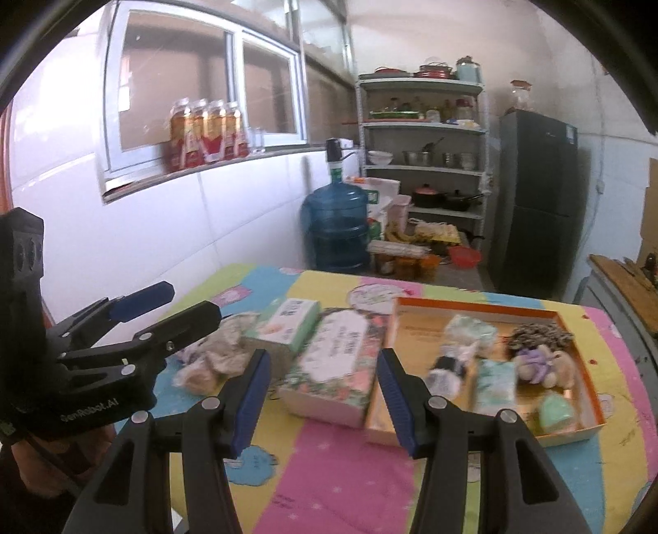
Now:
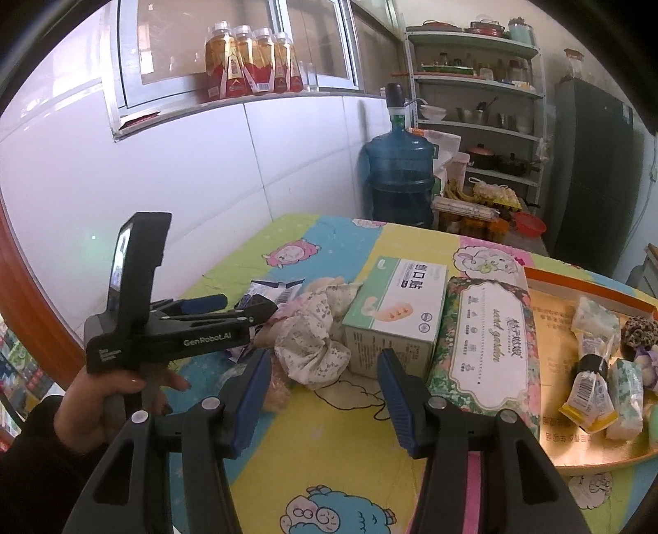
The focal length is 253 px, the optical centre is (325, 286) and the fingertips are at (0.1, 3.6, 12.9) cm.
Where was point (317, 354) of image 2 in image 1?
[231, 355]
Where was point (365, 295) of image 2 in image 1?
[259, 320]
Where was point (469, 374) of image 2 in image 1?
[310, 363]
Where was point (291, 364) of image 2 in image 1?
[215, 361]
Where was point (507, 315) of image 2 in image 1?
[352, 329]
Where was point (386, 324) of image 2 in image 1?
[266, 335]
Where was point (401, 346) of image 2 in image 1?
[275, 348]
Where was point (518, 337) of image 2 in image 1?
[354, 343]
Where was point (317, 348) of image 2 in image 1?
[230, 352]
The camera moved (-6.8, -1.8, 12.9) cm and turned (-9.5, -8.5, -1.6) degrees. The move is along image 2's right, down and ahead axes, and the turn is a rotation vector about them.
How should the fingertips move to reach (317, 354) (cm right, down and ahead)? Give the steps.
In image 1: (231, 355)
Lens distortion: too large to triangulate
Depth: about 18.4 cm
Right of the camera = (x - centre x) * depth / focal length = (317 - 325) * 18.4 / 253 = -0.6 cm
Down from the camera = (y - centre y) * depth / focal length = (354 - 286) * 18.4 / 253 = 4.9 cm
From the fingertips = (right, down, depth) - fingertips = (-0.6, 4.9, 18.4) - (0.1, 3.6, 12.9) = (-0.7, 1.3, 5.5) cm
Between the fingers? no
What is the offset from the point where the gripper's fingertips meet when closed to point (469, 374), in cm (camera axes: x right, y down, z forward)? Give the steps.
In image 1: (310, 363)
Lens distortion: too large to triangulate
Depth: about 13.1 cm
Right of the camera: about 8.9 cm
Down from the camera: about 5.4 cm
From the fingertips = (right, down, depth) - fingertips = (8.9, 5.4, 13.1) - (0.1, 3.6, 12.9) = (8.8, 1.8, 0.2) cm
Between the fingers? no
